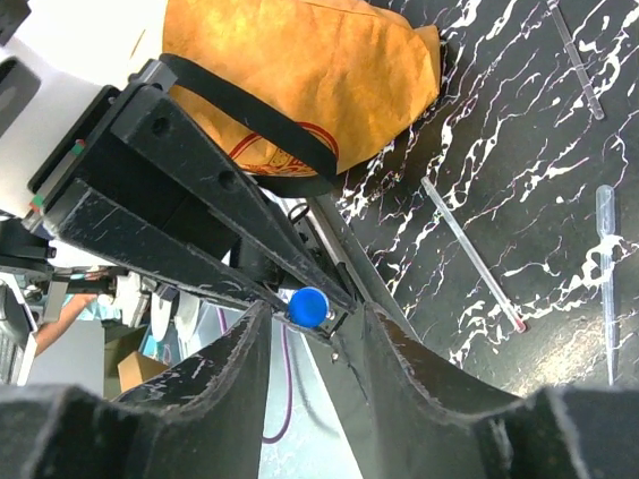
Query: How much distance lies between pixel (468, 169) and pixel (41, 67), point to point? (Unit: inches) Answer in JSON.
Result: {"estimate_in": 16}
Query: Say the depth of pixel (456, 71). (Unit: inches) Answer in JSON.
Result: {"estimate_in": 19}
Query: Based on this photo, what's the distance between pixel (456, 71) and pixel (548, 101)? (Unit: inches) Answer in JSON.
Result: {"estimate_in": 5}
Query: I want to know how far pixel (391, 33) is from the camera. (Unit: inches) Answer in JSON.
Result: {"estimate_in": 19}
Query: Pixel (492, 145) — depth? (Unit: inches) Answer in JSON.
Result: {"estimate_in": 17}
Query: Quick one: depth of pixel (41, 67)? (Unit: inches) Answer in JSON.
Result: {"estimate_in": 6}
